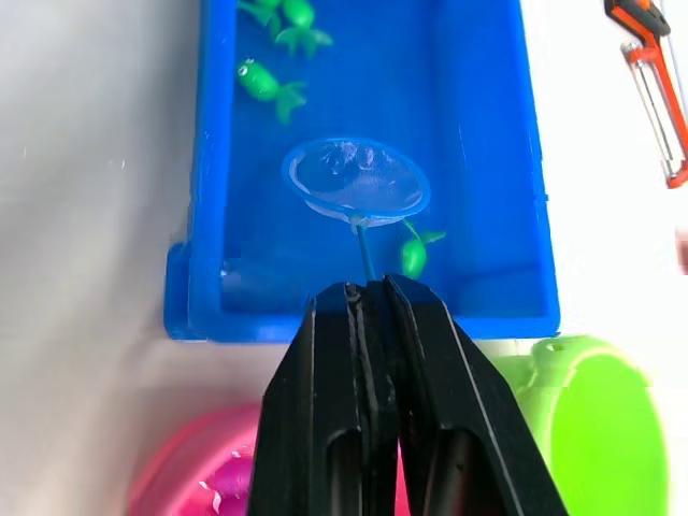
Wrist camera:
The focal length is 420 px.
Please estimate how far pixel <393, 396> lies from pixel <37, 73>.
(A) 8.8 inches (B) 16.9 inches
=> A
depth of pixel <188, 390>
(A) 15.5 inches (B) 10.8 inches (C) 5.2 inches (D) 7.5 inches
=> D
Give me the depth of pixel <383, 189>.
(A) 3.6 inches (B) 2.3 inches (C) 5.6 inches (D) 8.7 inches
=> D
Less than 4 inches between the lens and pixel <393, 396>?
(A) Yes (B) No
=> A
At what distance from the camera does pixel <440, 17> appear?
(A) 24.8 inches (B) 2.4 inches (C) 5.2 inches (D) 11.3 inches
=> D
Range to pixel <37, 73>?
(A) 11.4 inches (B) 17.3 inches (C) 7.6 inches (D) 5.0 inches
=> C
